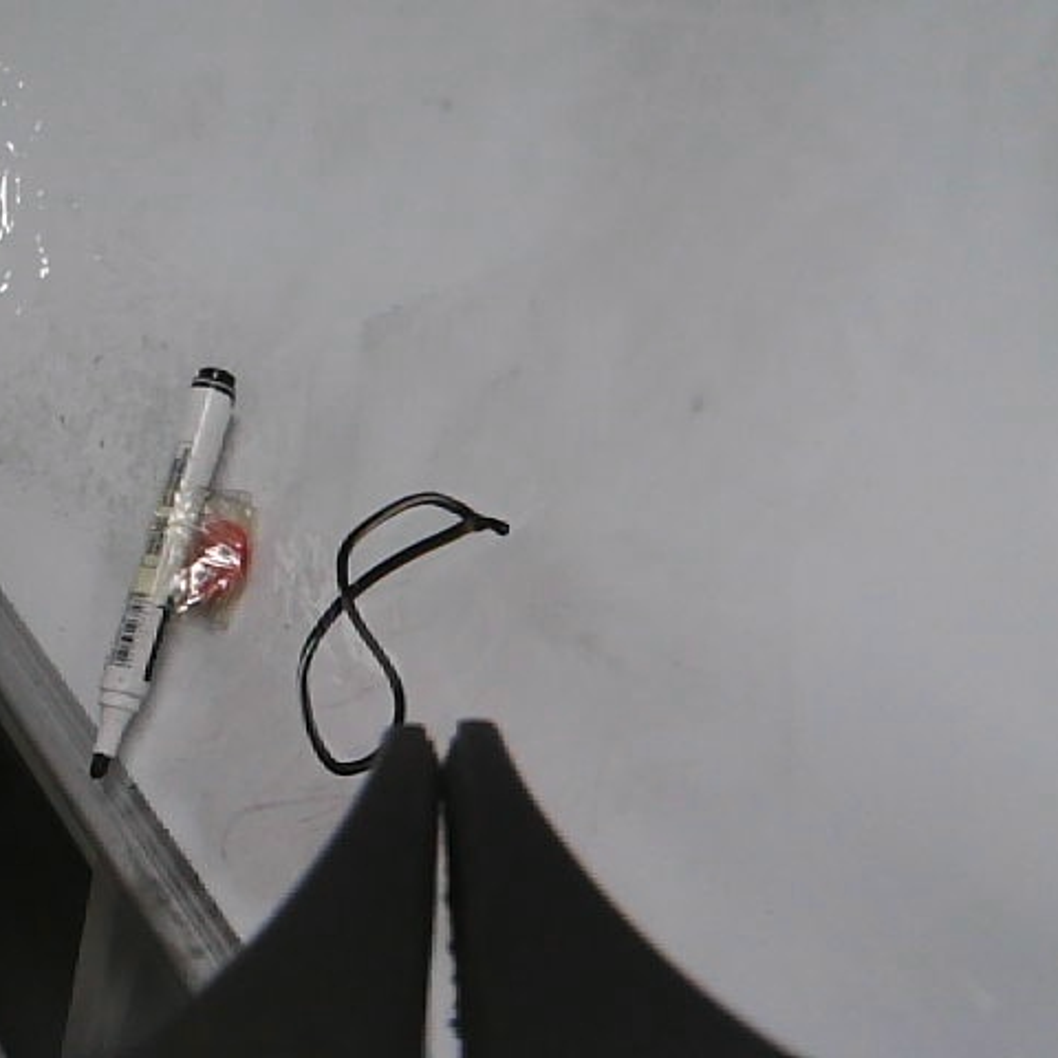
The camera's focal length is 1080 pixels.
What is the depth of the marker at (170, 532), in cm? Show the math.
Physical size: about 14.6 cm
Edges: (97, 778), (219, 368)
Apparent size = sqrt((219 - 97)^2 + (778 - 368)^2) = 428 px
Distance from the camera = focal length * physical size / apparent size = 1080 * 14.6 / 428 = 36.8 cm
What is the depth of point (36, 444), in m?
0.420
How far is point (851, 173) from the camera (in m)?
0.335
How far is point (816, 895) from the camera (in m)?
0.264
